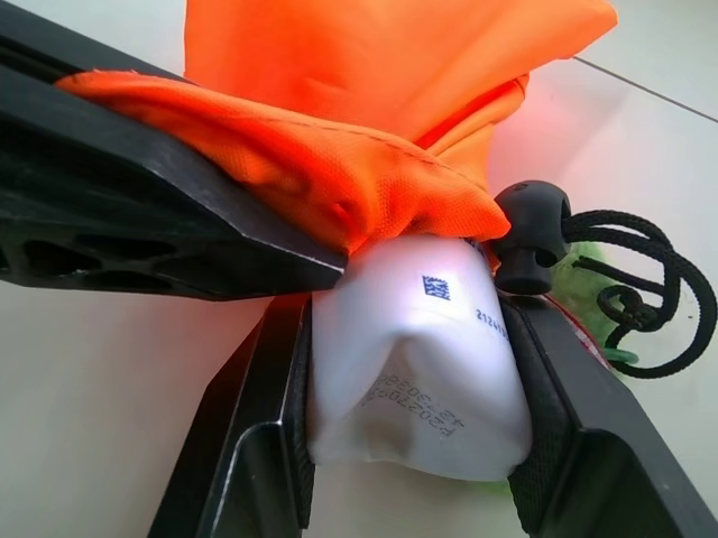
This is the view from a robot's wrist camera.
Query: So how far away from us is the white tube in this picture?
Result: 6.2 centimeters
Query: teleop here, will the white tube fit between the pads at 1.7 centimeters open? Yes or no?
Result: no
